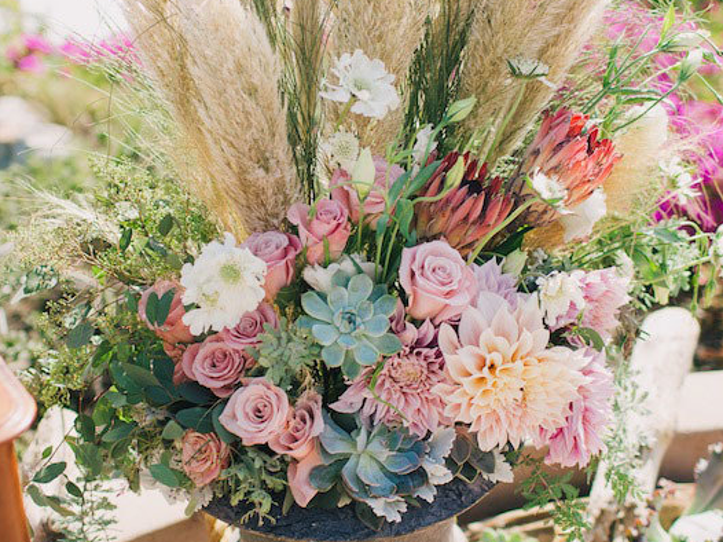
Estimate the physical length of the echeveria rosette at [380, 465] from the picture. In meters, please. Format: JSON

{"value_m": 0.141}

